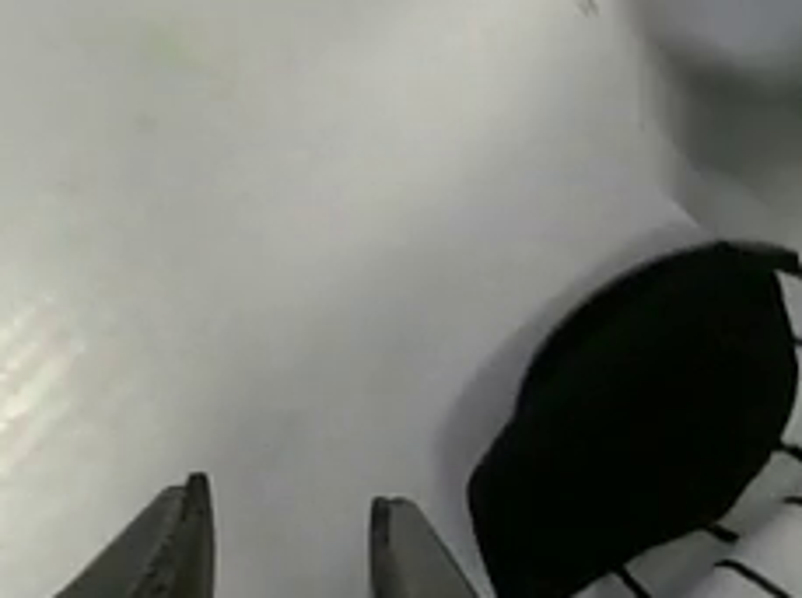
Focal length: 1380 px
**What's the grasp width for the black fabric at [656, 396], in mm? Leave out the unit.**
41

